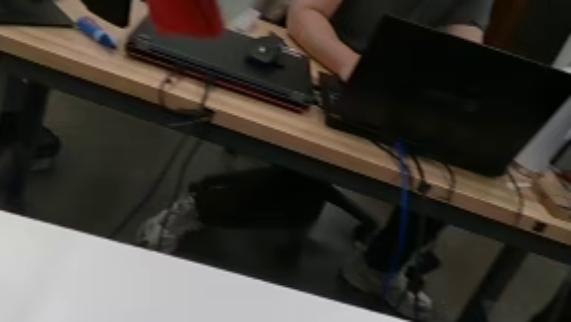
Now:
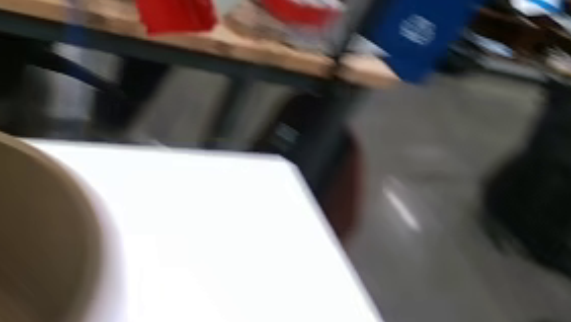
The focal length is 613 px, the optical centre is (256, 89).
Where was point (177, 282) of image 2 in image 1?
out of view
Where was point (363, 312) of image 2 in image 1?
out of view
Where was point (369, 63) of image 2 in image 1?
out of view
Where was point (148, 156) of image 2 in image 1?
out of view
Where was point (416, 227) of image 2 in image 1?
out of view
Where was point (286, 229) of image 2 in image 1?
out of view
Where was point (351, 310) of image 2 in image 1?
out of view
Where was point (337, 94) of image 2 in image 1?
out of view
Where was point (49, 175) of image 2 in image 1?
out of view
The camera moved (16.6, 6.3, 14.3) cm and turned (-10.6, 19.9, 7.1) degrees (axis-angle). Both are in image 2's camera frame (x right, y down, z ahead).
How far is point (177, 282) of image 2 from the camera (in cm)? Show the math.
Same point in image 1: out of view, so can't triangulate
Depth by eye ≈ 44.9 cm
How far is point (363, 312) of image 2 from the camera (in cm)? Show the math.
Same point in image 1: out of view, so can't triangulate
Depth by eye ≈ 49.5 cm
